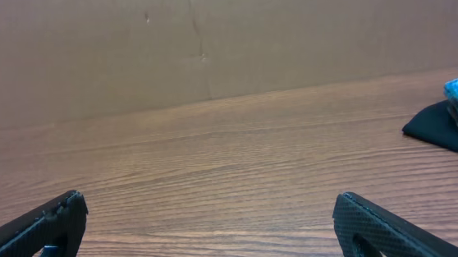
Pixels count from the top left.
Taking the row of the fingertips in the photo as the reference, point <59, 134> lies above it.
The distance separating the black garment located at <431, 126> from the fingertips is 43 cm.
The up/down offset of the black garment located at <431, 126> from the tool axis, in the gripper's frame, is 11 cm down.
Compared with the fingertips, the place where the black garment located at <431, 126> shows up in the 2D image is higher.
